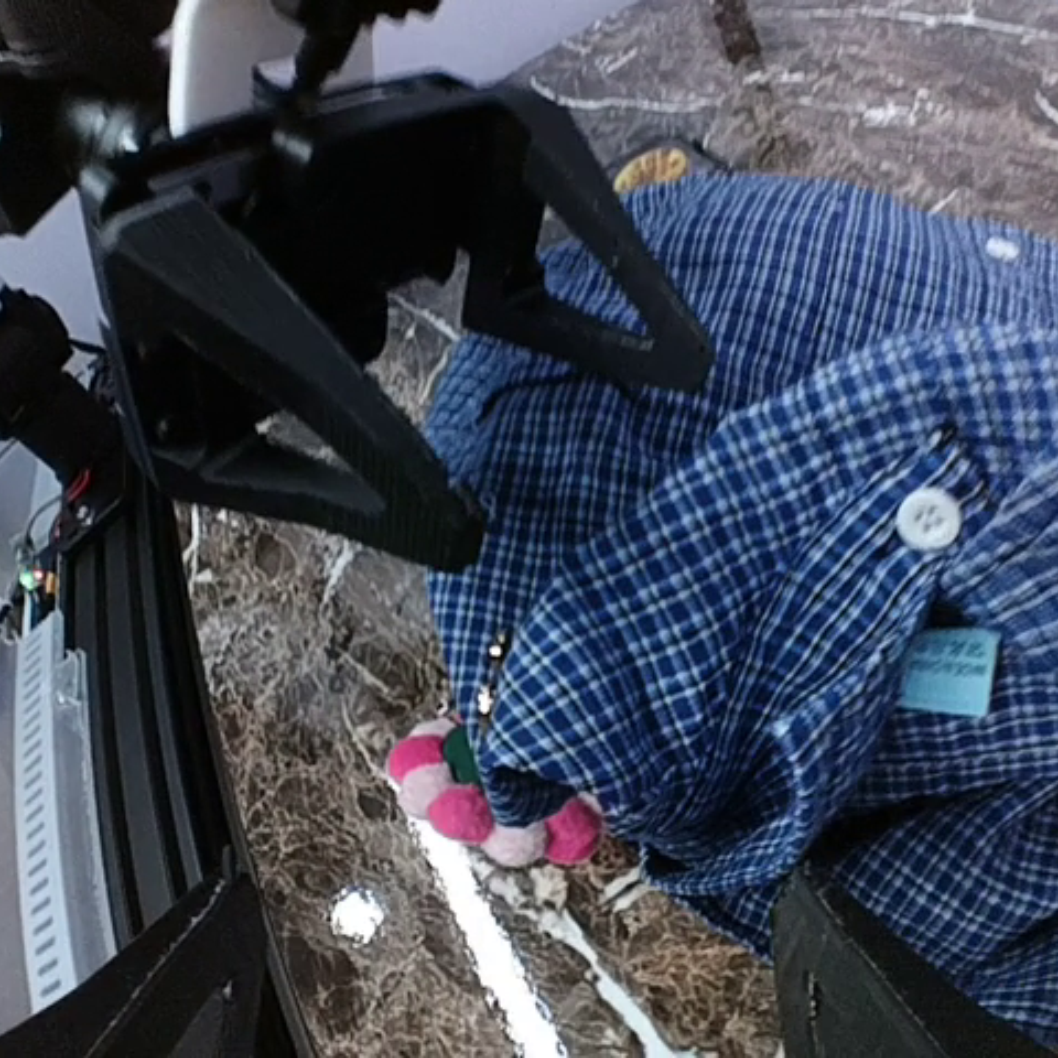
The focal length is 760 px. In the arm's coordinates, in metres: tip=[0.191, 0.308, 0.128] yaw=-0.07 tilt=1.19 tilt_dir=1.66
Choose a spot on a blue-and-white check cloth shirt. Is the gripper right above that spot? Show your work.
Blue-and-white check cloth shirt: pixel (699, 571)
Where the gripper would land: (682, 982)
Offset right in the image: about 0.029 m
Offset up in the image: about 0.065 m
Image right, in the arm's axes = (cos(yaw), sin(yaw)) = (cos(-0.07), sin(-0.07)) = (0.998, -0.070)
Image up, in the arm's axes = (-sin(yaw), cos(yaw)) = (0.070, 0.998)
Move = offset right * image right + offset up * image up = 0.029 * (0.998, -0.070) + 0.065 * (0.070, 0.998) = (0.033, 0.063) m
New position = tip + move = (0.191, 0.308) + (0.033, 0.063) = (0.224, 0.371) m
Distance to move = sqrt(0.033^2 + 0.063^2) = 0.071 m
Lined up (within 0.02 m)? 0.071 >= 0.02, so no
